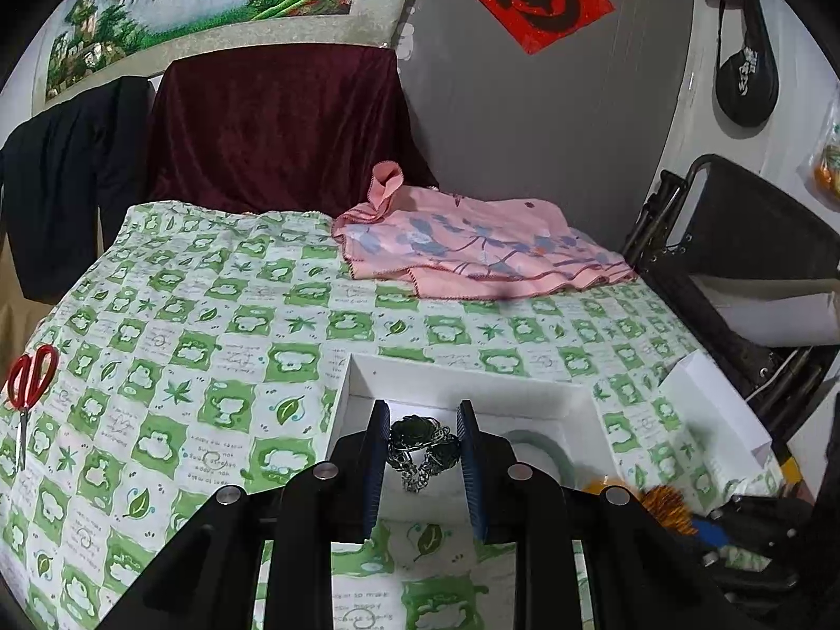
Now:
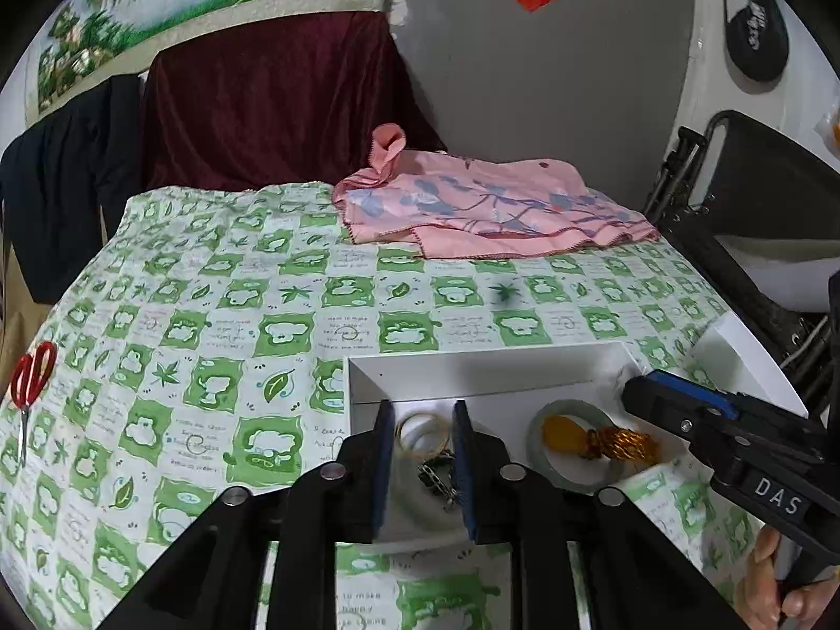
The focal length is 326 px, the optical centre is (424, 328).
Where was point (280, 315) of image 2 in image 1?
[287, 344]
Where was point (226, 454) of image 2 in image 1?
[243, 470]
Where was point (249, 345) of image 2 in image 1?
[259, 370]
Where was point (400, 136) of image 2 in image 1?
[397, 173]
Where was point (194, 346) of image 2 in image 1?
[205, 367]
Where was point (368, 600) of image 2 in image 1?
[377, 598]
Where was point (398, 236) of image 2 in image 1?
[395, 275]
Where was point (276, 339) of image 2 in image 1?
[285, 367]
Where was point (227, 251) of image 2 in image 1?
[231, 275]
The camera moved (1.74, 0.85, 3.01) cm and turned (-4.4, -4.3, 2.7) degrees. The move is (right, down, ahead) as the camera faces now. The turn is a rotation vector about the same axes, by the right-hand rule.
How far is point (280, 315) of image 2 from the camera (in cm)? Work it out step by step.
Match in image 1: (287, 344)
Lens distortion: too large to triangulate
Depth by eye ≈ 24.0 cm
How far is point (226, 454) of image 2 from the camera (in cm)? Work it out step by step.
Match in image 1: (243, 470)
Lens distortion: too large to triangulate
Depth by eye ≈ 15.3 cm
